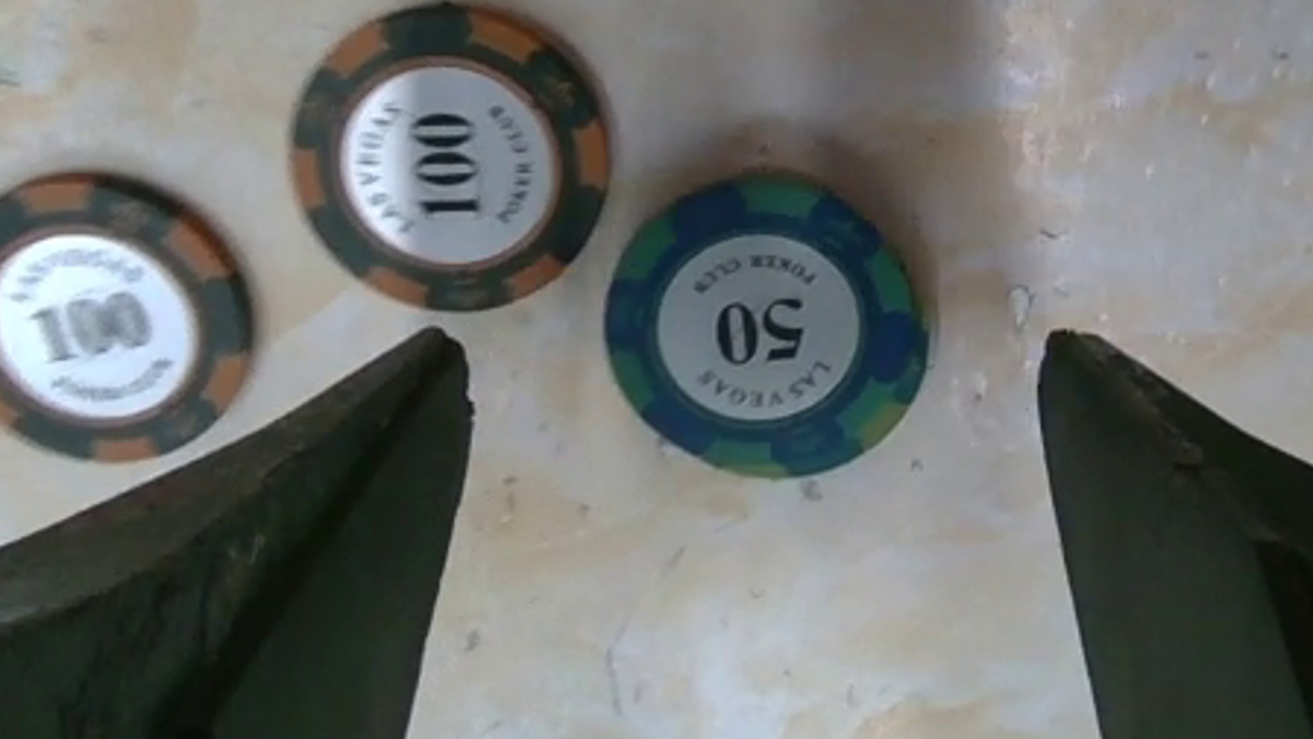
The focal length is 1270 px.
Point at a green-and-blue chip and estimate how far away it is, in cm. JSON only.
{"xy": [763, 318], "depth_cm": 16.5}
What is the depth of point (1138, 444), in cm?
11.1
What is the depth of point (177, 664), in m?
0.077
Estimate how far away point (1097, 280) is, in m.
0.172
